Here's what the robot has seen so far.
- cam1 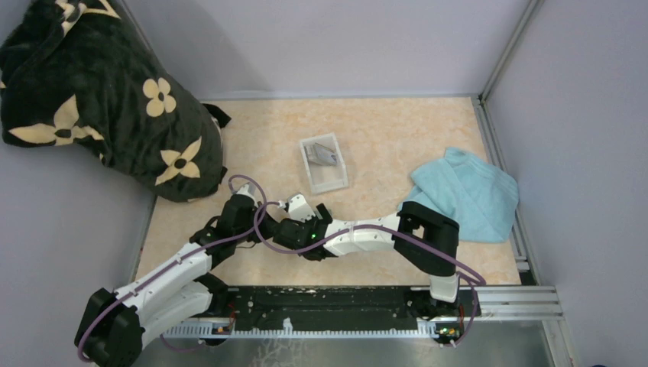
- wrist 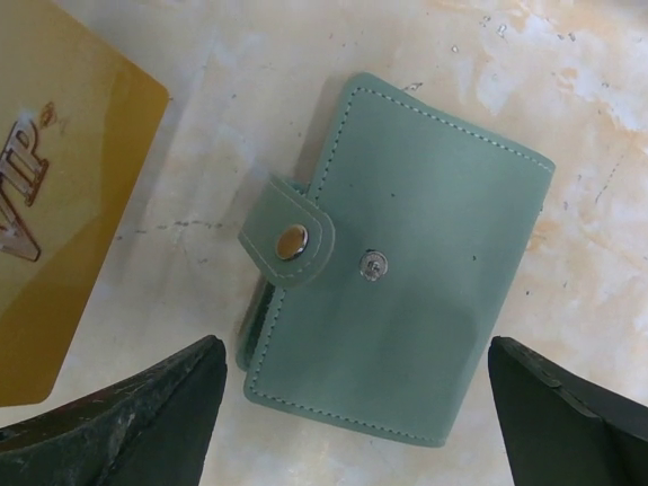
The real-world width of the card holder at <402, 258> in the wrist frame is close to 8.7 cm.
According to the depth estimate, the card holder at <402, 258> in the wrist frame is 15.3 cm from the camera.
